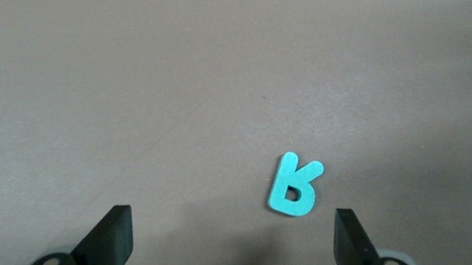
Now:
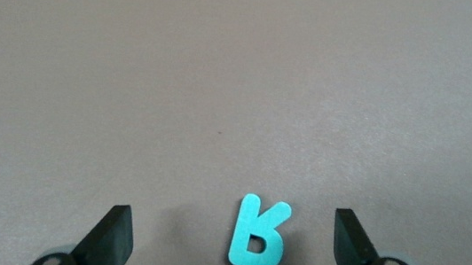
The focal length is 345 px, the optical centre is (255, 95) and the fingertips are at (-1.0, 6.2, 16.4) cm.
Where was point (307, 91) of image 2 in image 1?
[343, 66]
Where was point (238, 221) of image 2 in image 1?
[278, 174]
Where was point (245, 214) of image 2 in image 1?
[284, 169]
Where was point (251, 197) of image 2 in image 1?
[290, 154]
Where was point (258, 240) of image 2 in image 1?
[294, 191]
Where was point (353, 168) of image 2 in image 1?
[378, 137]
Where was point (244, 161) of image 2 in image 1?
[284, 124]
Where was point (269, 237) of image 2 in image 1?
[303, 189]
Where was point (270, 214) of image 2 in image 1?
[305, 171]
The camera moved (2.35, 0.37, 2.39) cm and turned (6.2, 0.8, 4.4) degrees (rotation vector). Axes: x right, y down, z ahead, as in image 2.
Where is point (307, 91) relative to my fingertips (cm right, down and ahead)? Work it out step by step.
Same point in image 1: (343, 66)
Lens distortion: small
Without the rotation = (343, 66) rotated by (-6.2, -0.8, -4.4) degrees = (336, 97)
Shift in x = 336 − 307 = 29 px
Pixels from centre = 336 − 255 = 81 px
Depth = (focal length × move right − pixels from centre × move ahead) / shift = (345 × 2.35 − 81 × 2.39) / 29 = (810.75 − 193.59) / 29 = 617.16 / 29 = 21.3 cm
Right of the camera = (x − centre x) × depth / focal length = (307 − 255) × 21.3 / 345 = 3.2 cm
Down from the camera = (y − centre y) × depth / focal length = (91 − 95) × 21.3 / 345 = -0.2 cm
From the fingertips = (right, down, depth) − fingertips = (3.2, -0.2, 21.3) − (-1.0, 6.2, 16.4) = (4.2, -6.4, 4.9) cm
Would the fingertips close on that exact spot? no
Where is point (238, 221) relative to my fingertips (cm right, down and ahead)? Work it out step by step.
Same point in image 1: (278, 174)
Lens distortion: small
Without the rotation = (278, 174) rotated by (-6.2, -0.8, -4.4) degrees = (281, 212)
Shift in x = 281 − 238 = 43 px
Pixels from centre = 281 − 255 = 26 px
Depth = (focal length × move right − pixels from centre × move ahead) / shift = (345 × 2.35 − 26 × 2.39) / 43 = (810.75 − 62.14) / 43 = 748.61 / 43 = 17.4 cm
Right of the camera = (x − centre x) × depth / focal length = (238 − 255) × 17.4 / 345 = -0.9 cm
Down from the camera = (y − centre y) × depth / focal length = (221 − 95) × 17.4 / 345 = 6.4 cm
From the fingertips = (right, down, depth) − fingertips = (-0.9, 6.4, 17.4) − (-1.0, 6.2, 16.4) = (0.1, 0.2, 1.0) cm
Would the fingertips close on that exact spot? maybe
